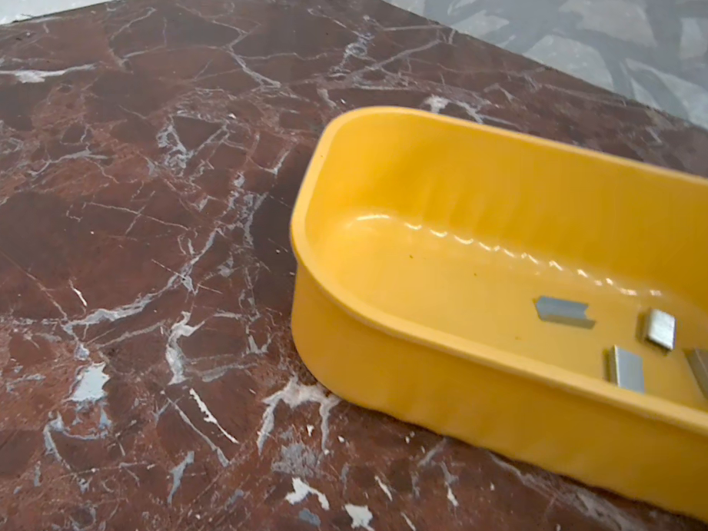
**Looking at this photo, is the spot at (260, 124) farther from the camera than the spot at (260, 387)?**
Yes.

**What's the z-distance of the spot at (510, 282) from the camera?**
Roughly 12.9 in.

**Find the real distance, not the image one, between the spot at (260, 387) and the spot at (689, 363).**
Roughly 8.8 in.

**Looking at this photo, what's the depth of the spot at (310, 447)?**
Roughly 8.6 in.

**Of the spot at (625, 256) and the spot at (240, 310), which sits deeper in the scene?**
The spot at (625, 256).

